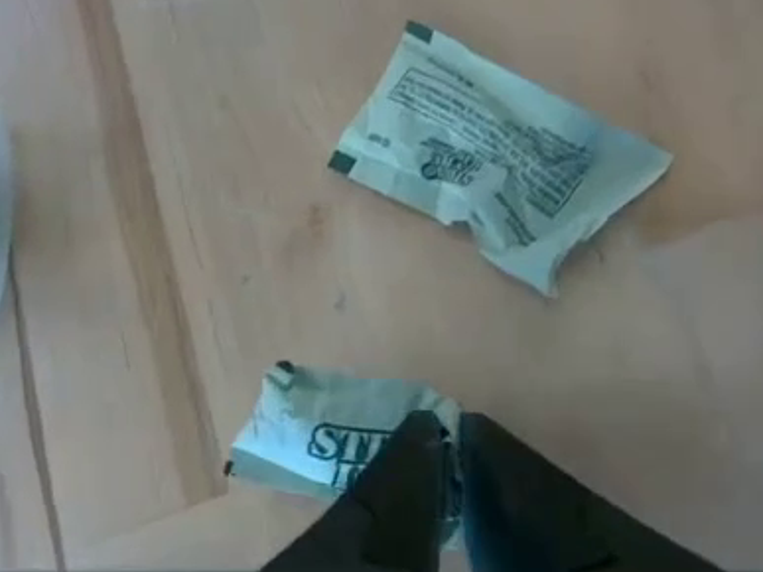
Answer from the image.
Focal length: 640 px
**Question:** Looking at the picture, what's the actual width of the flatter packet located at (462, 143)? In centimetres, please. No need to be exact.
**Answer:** 3

